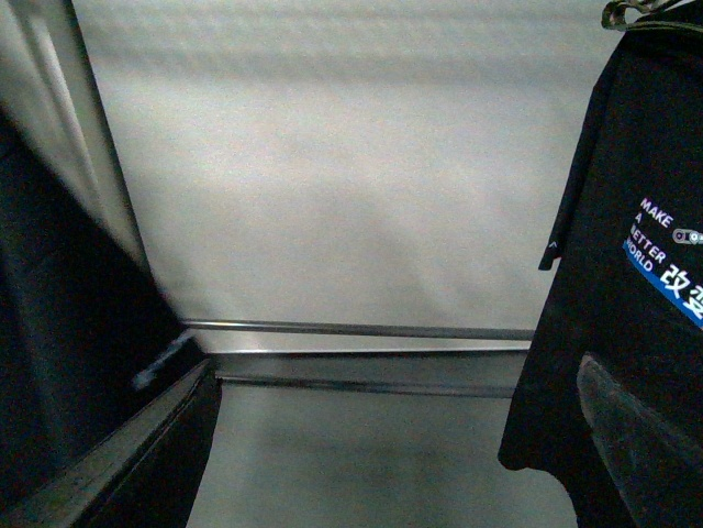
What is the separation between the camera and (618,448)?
85mm

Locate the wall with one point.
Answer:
[352,165]

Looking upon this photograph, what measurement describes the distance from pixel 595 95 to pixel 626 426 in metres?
0.566

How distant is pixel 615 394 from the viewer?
0.085 meters

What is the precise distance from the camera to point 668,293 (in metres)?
0.498

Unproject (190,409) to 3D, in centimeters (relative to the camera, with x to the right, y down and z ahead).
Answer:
(-3.1, 2.7, 8.4)

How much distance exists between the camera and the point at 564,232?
648 millimetres

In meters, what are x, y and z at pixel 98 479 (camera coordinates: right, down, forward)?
(-0.038, 0.031, 0.065)

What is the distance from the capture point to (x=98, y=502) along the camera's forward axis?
0.062 meters

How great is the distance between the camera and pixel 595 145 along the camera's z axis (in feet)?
1.839

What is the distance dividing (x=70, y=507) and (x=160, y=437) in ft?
0.055

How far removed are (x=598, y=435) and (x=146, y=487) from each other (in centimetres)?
8.9

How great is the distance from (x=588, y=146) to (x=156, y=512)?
0.626m

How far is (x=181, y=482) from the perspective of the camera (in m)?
0.083

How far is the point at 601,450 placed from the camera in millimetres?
89
